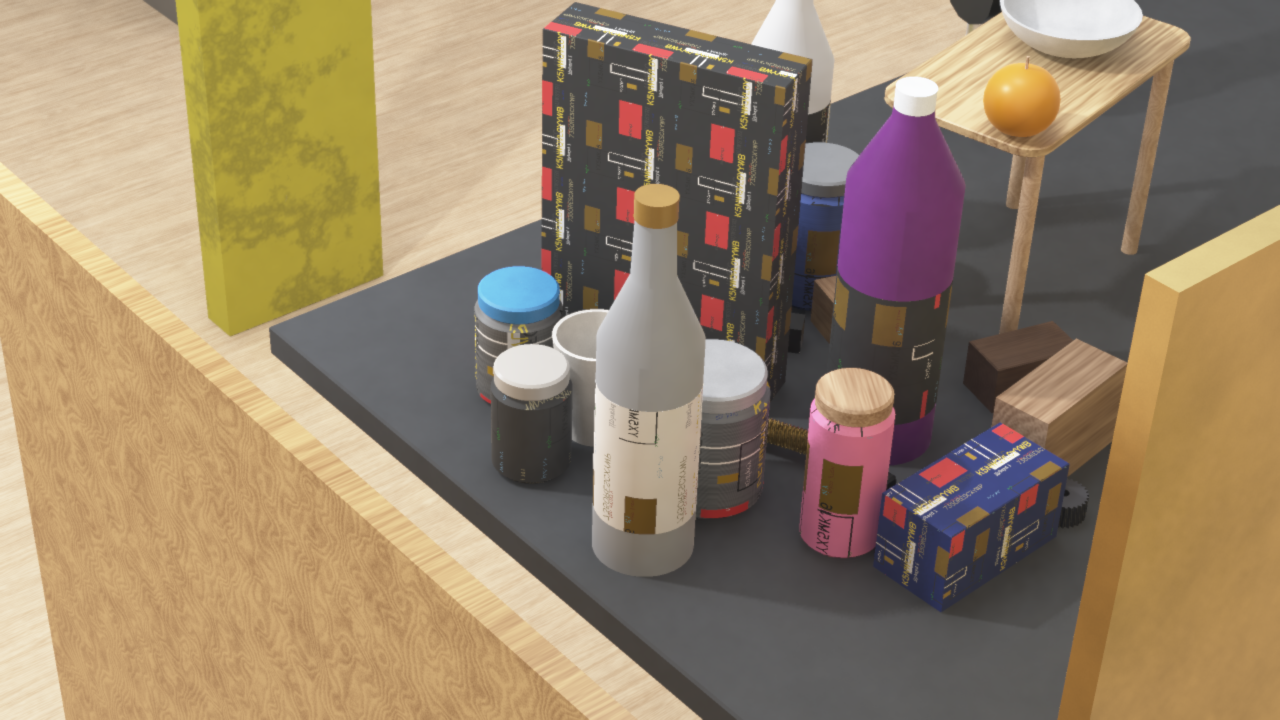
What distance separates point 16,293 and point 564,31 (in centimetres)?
45.3

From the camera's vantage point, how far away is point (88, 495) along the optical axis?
163.1 centimetres

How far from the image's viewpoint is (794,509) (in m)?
1.64

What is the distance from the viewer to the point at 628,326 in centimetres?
146.5

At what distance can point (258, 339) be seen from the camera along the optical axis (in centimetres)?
310.1

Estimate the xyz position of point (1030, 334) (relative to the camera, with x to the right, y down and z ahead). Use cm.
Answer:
(32.1, -2.1, 176.8)

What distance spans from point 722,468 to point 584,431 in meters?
0.14

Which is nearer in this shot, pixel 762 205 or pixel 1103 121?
pixel 762 205

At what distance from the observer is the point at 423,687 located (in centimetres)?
127.9

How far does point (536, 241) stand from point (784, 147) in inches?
15.79

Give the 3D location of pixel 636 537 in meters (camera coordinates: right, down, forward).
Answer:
(-0.003, 0.128, 1.552)

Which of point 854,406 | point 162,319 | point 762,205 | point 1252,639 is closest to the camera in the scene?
point 1252,639

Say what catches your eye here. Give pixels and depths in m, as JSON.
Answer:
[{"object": "bottle", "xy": [900, 262], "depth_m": 1.581}, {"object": "box", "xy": [689, 141], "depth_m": 1.627}]

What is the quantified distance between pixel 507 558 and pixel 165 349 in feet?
4.43

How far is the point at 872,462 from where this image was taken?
1542 millimetres

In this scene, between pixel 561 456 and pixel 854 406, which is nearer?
pixel 854 406

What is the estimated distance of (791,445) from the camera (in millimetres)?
1678

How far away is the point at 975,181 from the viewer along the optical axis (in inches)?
80.99
